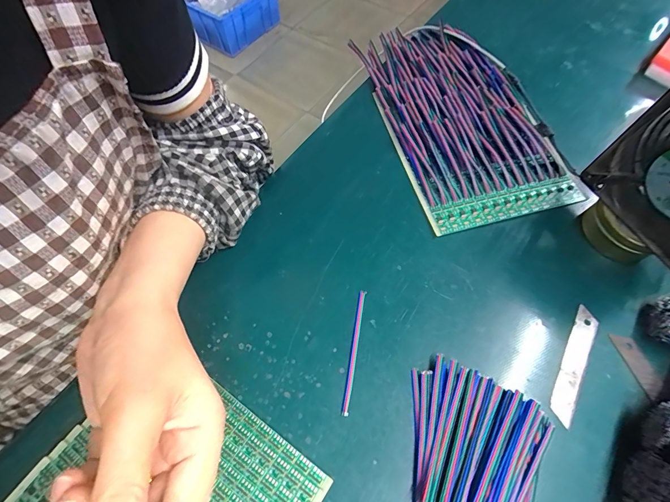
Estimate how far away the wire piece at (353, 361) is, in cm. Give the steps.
Opposite edges: (362, 290), (344, 416)
True size ≈ 10.4 cm
Apparent size = √((362 - 344)² + (416 - 290)²) = 127 px
Focal length ≈ 340 px
Distance = focal length × true size / apparent size = 340 × 10.4 / 127 = 27.8 cm
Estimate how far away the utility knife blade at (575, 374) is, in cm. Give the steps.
Opposite edges: (588, 311), (558, 419)
True size ≈ 9.0 cm
Apparent size = √((588 - 558)² + (419 - 311)²) = 112 px
Distance = focal length × true size / apparent size = 340 × 9.0 / 112 = 27.3 cm
